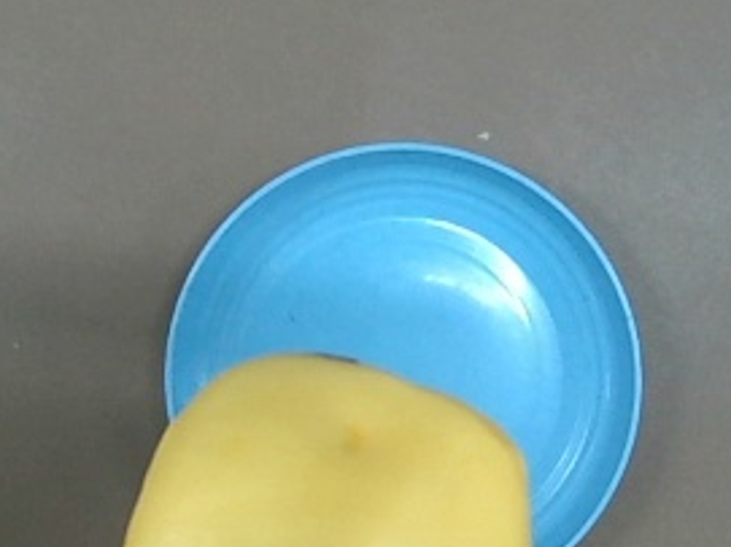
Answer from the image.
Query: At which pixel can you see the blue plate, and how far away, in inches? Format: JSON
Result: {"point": [419, 327], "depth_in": 17.5}
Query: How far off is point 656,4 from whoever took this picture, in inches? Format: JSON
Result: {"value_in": 17.2}
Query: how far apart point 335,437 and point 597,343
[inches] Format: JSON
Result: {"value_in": 12.4}
